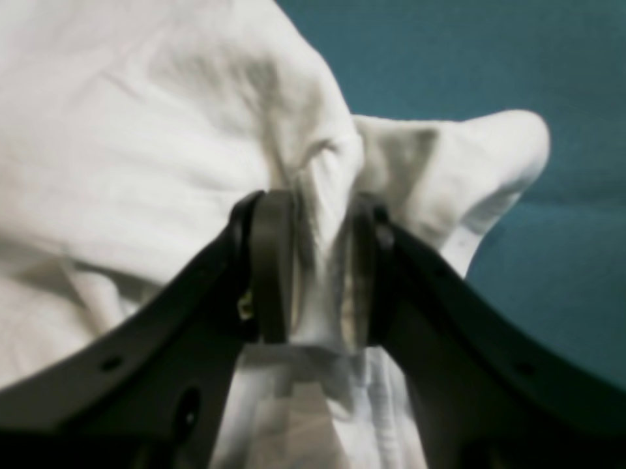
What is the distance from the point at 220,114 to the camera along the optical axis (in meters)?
0.132

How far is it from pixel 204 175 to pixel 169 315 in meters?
0.071

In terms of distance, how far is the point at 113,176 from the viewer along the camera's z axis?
0.130 meters

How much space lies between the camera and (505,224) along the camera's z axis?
0.134 meters

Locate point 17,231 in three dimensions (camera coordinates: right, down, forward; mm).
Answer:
(-104, -1, 127)

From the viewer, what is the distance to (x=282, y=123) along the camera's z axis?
12.5 cm

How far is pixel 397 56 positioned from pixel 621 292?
0.403ft

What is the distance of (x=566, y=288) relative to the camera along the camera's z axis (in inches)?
5.05

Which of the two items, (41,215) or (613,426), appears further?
(41,215)

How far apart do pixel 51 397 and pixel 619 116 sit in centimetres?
18.2

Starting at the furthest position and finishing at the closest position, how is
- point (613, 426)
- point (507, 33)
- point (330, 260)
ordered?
point (507, 33) > point (330, 260) > point (613, 426)

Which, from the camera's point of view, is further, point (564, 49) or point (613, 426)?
point (564, 49)

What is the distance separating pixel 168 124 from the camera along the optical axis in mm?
133

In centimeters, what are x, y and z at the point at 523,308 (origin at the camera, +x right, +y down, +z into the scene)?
(7.8, 2.7, 13.0)

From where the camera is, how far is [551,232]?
13.1cm

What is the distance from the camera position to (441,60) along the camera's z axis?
0.143 meters

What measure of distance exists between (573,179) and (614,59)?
49 mm

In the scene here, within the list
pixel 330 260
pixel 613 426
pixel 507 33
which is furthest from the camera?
pixel 507 33

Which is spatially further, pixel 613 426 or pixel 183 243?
pixel 183 243

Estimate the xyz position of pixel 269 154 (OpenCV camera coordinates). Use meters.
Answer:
(-0.015, -0.029, 0.128)

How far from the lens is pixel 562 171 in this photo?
0.431 feet

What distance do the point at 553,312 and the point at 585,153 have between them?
61mm

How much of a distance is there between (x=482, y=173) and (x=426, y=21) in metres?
0.082
